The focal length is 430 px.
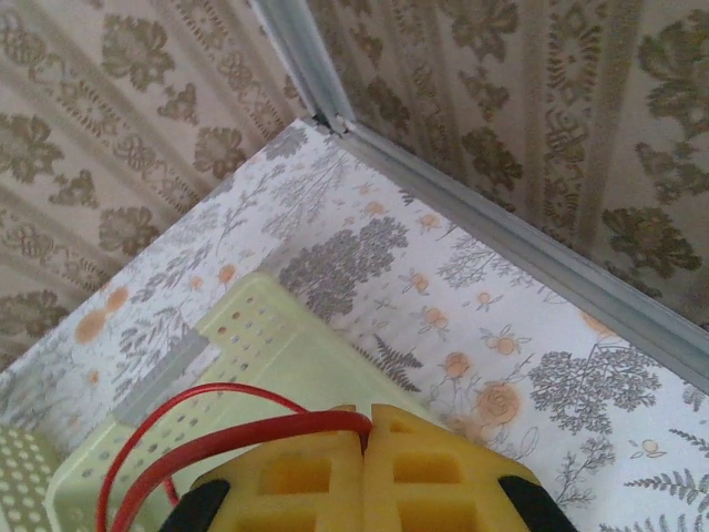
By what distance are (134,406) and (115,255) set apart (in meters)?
0.28

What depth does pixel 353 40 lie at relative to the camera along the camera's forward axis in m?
0.42

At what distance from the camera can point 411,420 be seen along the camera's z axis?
0.08m

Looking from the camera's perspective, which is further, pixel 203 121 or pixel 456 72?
pixel 203 121

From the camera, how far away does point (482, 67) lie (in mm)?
302

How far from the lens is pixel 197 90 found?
0.47 meters

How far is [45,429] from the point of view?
420 mm

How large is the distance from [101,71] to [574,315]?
1.518 feet

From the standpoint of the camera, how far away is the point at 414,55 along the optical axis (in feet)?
1.17

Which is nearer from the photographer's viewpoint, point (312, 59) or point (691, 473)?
point (691, 473)

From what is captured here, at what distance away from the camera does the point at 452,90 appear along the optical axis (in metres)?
0.35

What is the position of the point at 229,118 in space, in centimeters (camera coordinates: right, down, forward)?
(-15.0, -17.3, 50.4)

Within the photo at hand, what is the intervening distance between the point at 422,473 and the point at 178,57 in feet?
1.57

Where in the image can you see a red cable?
(223, 433)

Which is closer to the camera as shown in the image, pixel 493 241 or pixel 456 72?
pixel 456 72

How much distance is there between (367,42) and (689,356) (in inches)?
14.31

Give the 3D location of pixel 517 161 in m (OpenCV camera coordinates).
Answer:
(0.130, -0.085, 0.351)

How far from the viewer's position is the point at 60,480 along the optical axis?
28.3 cm
